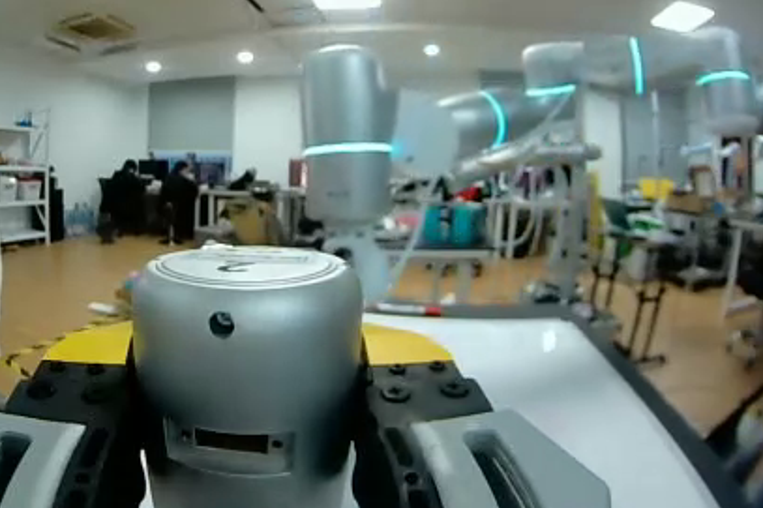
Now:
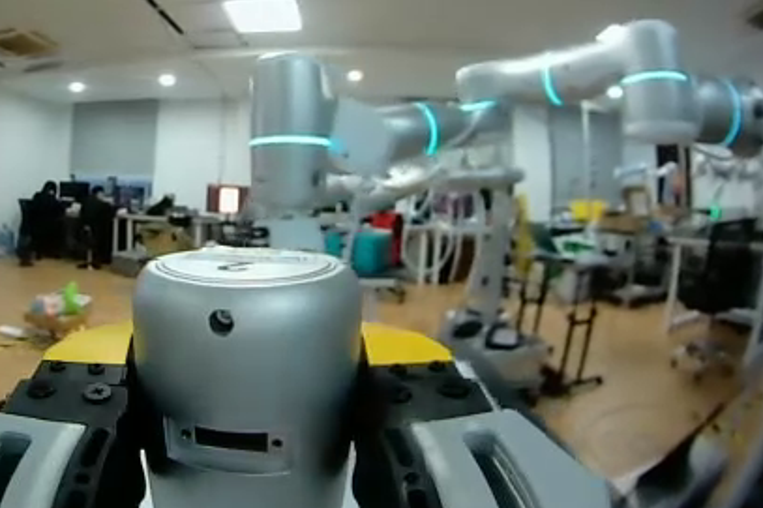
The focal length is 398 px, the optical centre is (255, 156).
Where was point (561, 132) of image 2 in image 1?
[631, 107]
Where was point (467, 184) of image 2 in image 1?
[550, 160]
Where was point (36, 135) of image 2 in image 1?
[114, 115]
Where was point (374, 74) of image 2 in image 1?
[450, 48]
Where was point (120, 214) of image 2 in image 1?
[202, 190]
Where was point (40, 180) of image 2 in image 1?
[119, 159]
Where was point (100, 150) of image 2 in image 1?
[178, 128]
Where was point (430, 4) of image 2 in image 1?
out of view
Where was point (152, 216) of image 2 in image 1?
[235, 191]
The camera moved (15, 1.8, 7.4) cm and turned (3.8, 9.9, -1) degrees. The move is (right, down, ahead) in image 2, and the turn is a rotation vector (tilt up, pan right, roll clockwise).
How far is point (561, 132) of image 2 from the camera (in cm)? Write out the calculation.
In image 1: (631, 107)
Lens distortion: too large to triangulate
Depth by eye ≈ 357.3 cm
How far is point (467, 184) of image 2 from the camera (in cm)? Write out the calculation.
In image 1: (550, 160)
Lens distortion: too large to triangulate
Depth by eye ≈ 180.9 cm
